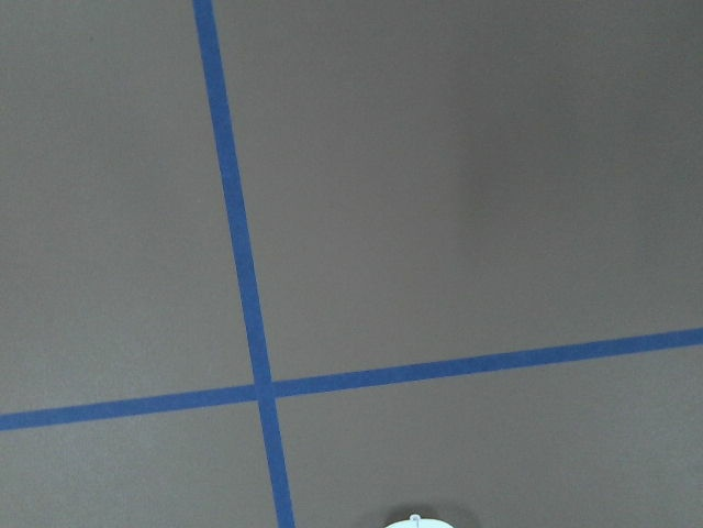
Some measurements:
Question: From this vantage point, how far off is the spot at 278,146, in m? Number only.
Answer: 0.280

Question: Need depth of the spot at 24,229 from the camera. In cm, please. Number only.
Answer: 28.0

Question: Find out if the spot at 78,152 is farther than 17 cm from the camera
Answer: Yep

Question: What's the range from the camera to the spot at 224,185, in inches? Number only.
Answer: 11.1

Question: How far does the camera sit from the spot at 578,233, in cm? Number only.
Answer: 29.3

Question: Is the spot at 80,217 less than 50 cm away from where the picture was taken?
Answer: Yep

